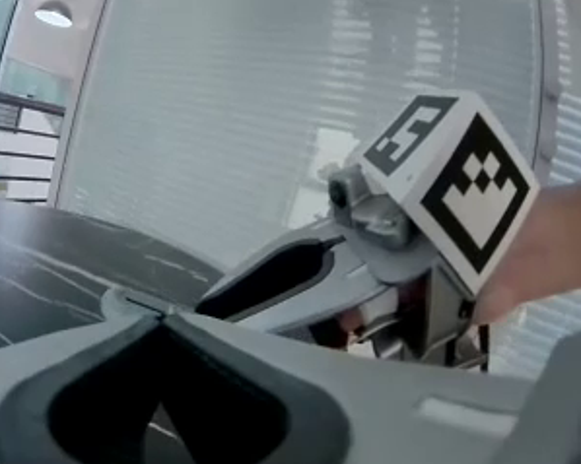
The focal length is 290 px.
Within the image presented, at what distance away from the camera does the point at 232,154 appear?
0.615 metres

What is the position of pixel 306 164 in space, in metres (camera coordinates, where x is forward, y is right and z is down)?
(0.595, 0.034, -0.132)

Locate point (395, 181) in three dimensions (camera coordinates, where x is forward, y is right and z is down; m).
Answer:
(0.166, 0.057, -0.025)

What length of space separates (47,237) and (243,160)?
1.396 feet

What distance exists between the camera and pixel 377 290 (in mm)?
161

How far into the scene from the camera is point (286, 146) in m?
0.594

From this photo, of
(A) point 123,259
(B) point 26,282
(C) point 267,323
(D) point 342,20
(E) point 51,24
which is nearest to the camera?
(C) point 267,323

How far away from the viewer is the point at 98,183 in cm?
68.8

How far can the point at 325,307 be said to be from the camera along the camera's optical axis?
155mm

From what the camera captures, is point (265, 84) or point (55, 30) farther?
point (55, 30)

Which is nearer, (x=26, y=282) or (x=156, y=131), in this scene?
(x=26, y=282)

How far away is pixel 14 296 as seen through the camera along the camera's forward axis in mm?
244

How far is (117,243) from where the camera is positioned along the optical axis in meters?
0.490

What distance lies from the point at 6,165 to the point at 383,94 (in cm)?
234.9

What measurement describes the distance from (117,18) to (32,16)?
169.0 centimetres

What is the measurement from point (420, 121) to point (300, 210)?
1.409ft

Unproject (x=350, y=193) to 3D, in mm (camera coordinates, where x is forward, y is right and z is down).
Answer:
(204, 40, -25)

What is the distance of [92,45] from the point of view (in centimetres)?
61.4

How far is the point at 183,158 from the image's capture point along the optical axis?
63.5cm

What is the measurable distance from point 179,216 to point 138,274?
0.867 feet

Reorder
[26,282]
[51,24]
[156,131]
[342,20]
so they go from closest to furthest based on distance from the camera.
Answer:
[26,282]
[342,20]
[156,131]
[51,24]

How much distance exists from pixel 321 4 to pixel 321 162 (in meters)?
0.325

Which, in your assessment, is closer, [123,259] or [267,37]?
[123,259]
